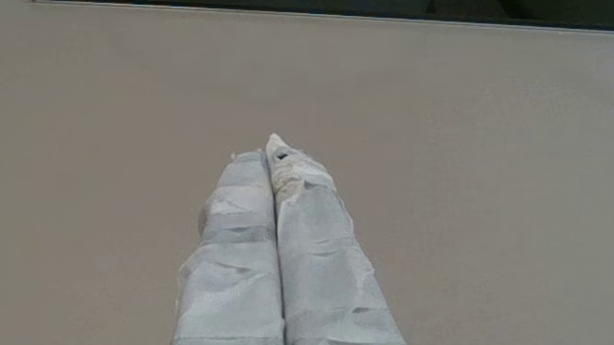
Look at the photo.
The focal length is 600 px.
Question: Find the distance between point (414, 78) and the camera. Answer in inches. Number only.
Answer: 13.9

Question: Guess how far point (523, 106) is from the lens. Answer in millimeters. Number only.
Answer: 348

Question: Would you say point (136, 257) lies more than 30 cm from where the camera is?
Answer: no

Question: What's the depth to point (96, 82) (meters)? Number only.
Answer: 0.325

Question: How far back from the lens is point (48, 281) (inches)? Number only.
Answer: 9.6

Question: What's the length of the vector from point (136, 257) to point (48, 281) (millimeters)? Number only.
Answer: 39

